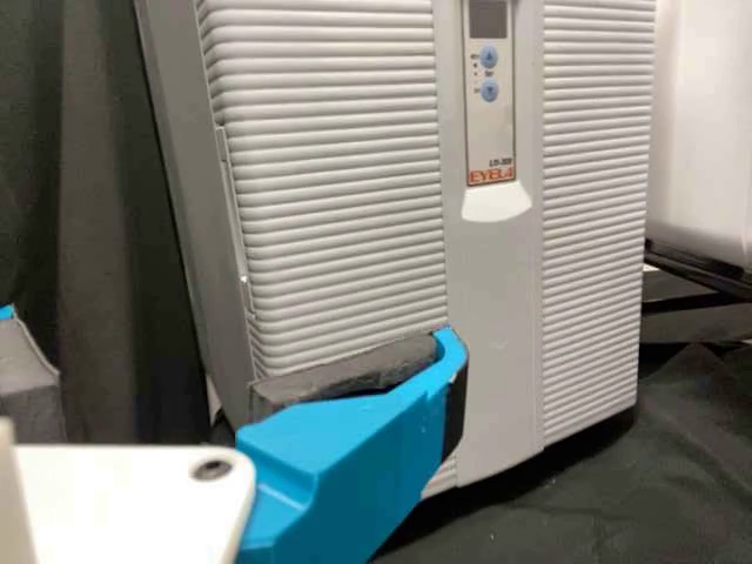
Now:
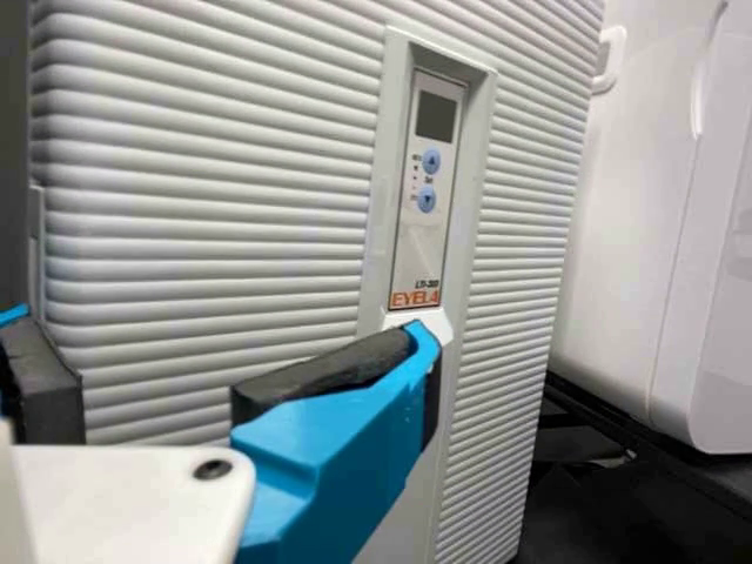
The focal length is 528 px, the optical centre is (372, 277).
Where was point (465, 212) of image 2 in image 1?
[529, 93]
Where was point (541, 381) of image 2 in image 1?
[640, 244]
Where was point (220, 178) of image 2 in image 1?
[323, 97]
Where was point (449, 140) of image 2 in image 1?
[503, 36]
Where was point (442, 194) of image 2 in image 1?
[503, 82]
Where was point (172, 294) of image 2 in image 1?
[305, 179]
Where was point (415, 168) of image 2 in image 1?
[474, 66]
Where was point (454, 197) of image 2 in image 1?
[515, 83]
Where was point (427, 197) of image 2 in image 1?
[489, 88]
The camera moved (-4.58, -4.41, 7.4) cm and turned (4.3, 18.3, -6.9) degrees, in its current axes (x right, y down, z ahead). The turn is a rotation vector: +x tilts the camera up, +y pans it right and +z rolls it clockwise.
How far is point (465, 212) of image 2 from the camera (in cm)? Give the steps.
Same point in image 1: (529, 93)
Lens distortion: small
With the camera's turn undone = (529, 93) rotated by (-4.3, -18.3, 6.9) degrees = (372, 153)
Shift in x = 372 - 465 = -93 px
Pixels from centre = 372 - 372 = 0 px
Depth = (focal length * move right - pixels from centre * move ahead) / shift = (528 * (-4.58) - 0 * 7.4) / (-93) = (-2418.24 - 0) / (-93) = -2418.24 / (-93) = 26.0 cm
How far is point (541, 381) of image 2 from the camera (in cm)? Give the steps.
Same point in image 1: (640, 244)
Lens distortion: small
With the camera's turn undone = (640, 244) rotated by (-4.3, -18.3, 6.9) degrees = (452, 305)
Shift in x = 452 - 541 = -89 px
Pixels from centre = 452 - 372 = 80 px
Depth = (focal length * move right - pixels from centre * move ahead) / shift = (528 * (-4.58) - 80 * 7.4) / (-89) = (-2418.24 - 592) / (-89) = -3010.24 / (-89) = 33.8 cm
